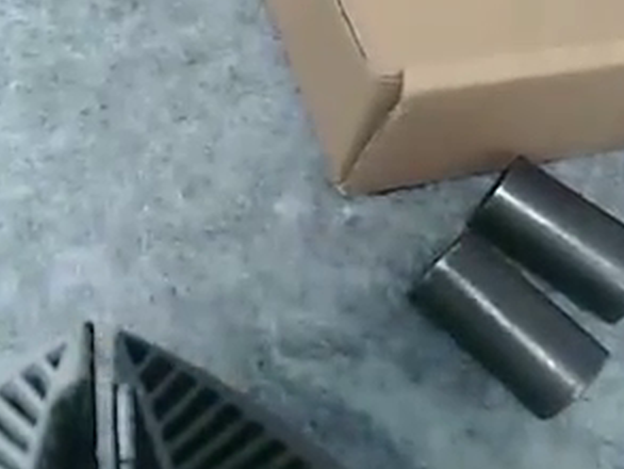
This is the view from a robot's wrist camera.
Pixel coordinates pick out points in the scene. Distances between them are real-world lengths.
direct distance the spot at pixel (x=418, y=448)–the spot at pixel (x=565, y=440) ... 2.9 cm
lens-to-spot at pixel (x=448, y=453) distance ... 19.1 cm
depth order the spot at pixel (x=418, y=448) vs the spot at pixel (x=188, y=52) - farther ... The spot at pixel (x=188, y=52)
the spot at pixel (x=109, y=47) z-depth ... 21.6 cm
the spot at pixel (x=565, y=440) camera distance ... 19.7 cm
